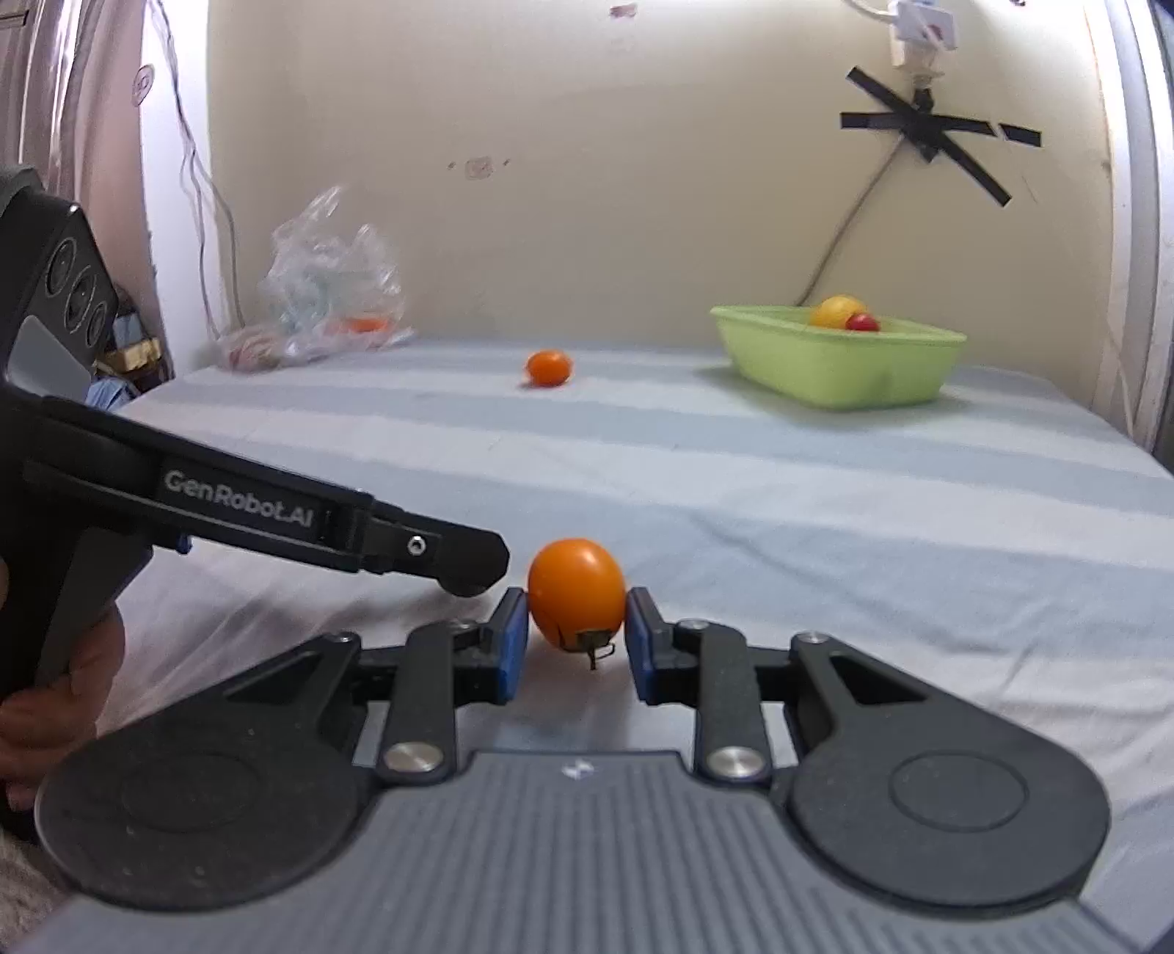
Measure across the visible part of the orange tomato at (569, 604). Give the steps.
Physical span ≈ 2.7 cm
Endpoints: (548, 641), (604, 548)
Apparent span = sqrt((604 - 548)^2 + (641 - 548)^2) = 109 px
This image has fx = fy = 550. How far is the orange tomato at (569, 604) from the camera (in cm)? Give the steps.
Distance from the camera = focal length * physical span / apparent span = 550 * 2.7 / 109 = 13.6 cm
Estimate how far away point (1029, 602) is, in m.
0.142
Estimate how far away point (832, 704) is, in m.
0.063
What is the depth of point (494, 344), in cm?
60.7
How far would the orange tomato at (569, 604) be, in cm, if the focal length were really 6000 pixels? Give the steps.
Distance from the camera = focal length * physical span / apparent span = 6000 * 2.7 / 109 = 148.6 cm
